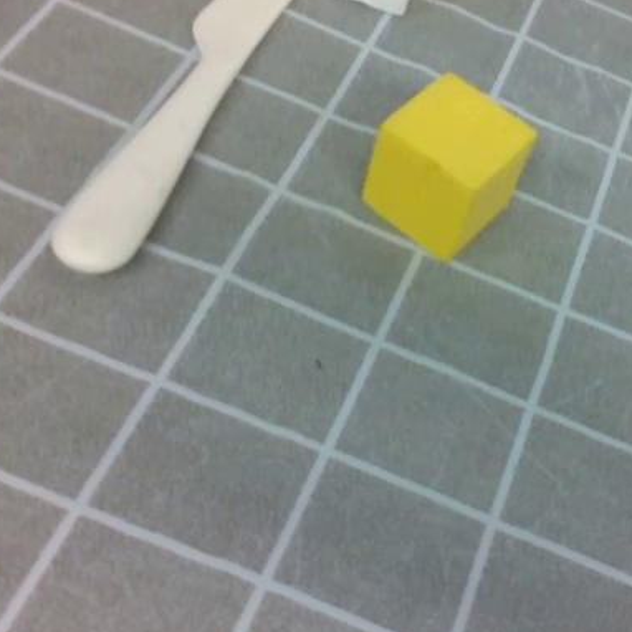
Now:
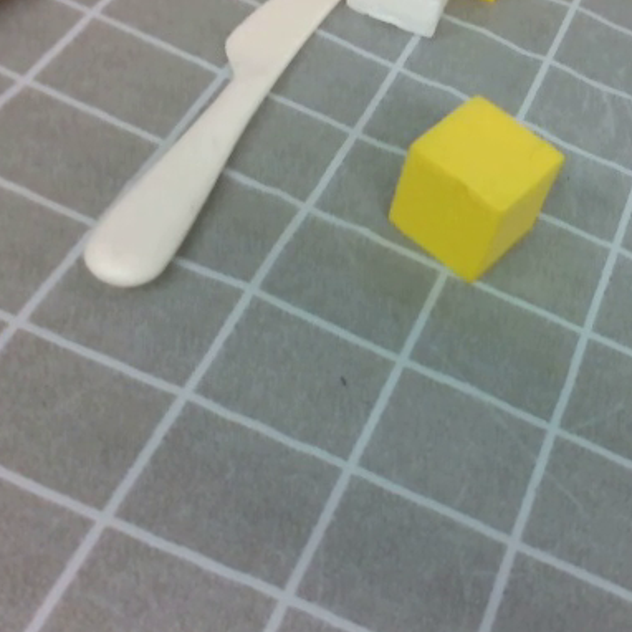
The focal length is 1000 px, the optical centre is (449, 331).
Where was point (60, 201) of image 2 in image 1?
[26, 188]
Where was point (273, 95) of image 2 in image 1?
[242, 76]
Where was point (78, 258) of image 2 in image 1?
[46, 246]
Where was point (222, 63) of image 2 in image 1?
[190, 45]
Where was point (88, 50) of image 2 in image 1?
[53, 35]
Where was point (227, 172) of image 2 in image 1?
[196, 156]
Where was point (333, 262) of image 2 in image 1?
[306, 244]
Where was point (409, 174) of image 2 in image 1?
[381, 154]
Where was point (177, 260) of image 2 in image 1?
[148, 246]
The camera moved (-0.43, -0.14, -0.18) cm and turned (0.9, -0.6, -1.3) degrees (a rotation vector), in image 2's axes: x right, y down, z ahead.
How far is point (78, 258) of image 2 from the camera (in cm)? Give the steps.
In image 1: (46, 246)
Lens distortion: small
With the camera's turn undone = (46, 246) rotated by (-0.9, 0.6, 1.3) degrees = (60, 253)
Parallax in x = 60 - 78 = -18 px
Pixels from centre = 60 - 449 = -389 px
Depth = (focal length × move right - pixels from centre × move ahead) / parallax = (1000 × (-0.43) - (-389) × (-0.18)) / (-18) = (-430 - 70.02) / (-18) = -500.02 / (-18) = 27.8 cm
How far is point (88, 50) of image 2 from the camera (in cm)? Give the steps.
In image 1: (53, 35)
Lens distortion: small
With the camera's turn undone = (53, 35) rotated by (-0.9, 0.6, 1.3) degrees = (73, 44)
Parallax in x = 73 - 88 = -15 px
Pixels from centre = 73 - 449 = -376 px
Depth = (focal length × move right - pixels from centre × move ahead) / parallax = (1000 × (-0.43) - (-376) × (-0.18)) / (-15) = (-430 - 67.68) / (-15) = -497.68 / (-15) = 33.2 cm
